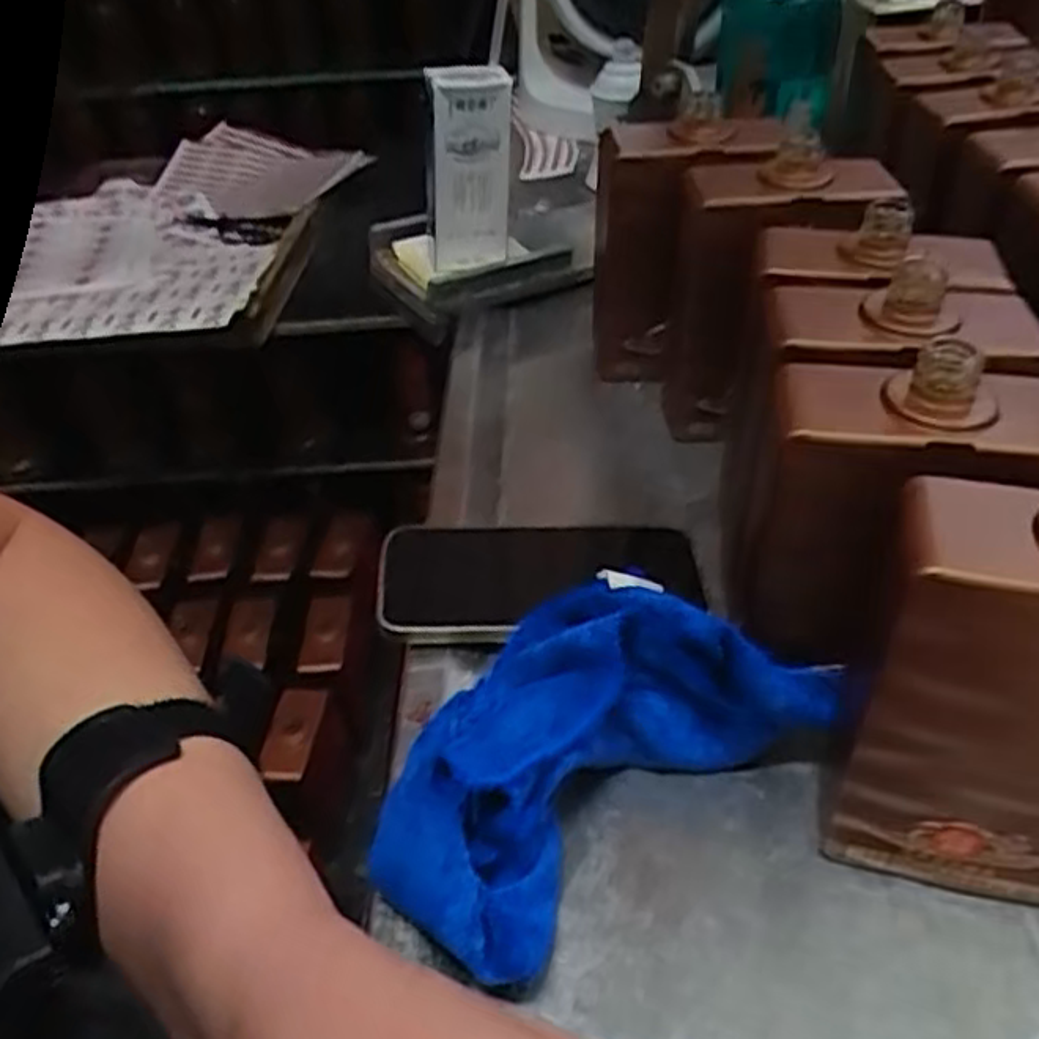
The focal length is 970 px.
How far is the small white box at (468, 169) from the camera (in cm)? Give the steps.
Edges: (467, 65), (474, 267)
Real size ≈ 13.5 cm
Apparent size = √((474 - 467)² + (267 - 65)²) = 202 px
Depth = focal length · real size / apparent size = 970 · 13.5 / 202 = 64.8 cm
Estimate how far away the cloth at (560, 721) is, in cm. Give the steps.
Edges: (397, 911), (729, 622)
Real size ≈ 17.3 cm
Apparent size = √((729 - 397)² + (911 - 622)²) = 440 px
Depth = focal length · real size / apparent size = 970 · 17.3 / 440 = 38.1 cm
